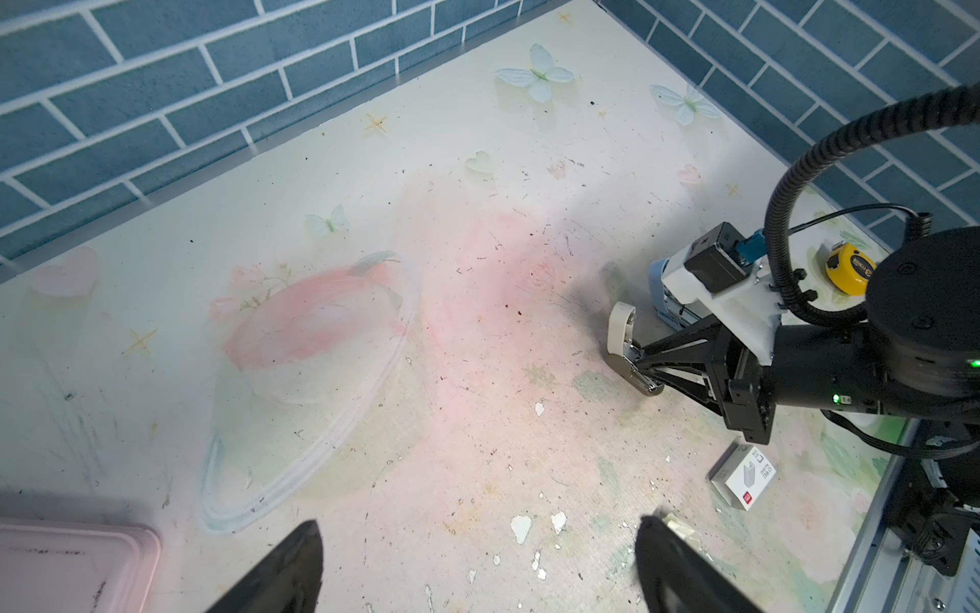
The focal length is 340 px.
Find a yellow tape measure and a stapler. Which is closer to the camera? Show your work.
Yellow tape measure: pixel (848, 271), depth ≈ 43.3 cm
Stapler: pixel (619, 327), depth ≈ 34.4 cm
Comparison: 34.4 < 43.3
Closer to the camera: stapler
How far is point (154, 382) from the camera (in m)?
0.299
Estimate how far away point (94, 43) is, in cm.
27.2
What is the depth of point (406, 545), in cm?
28.7
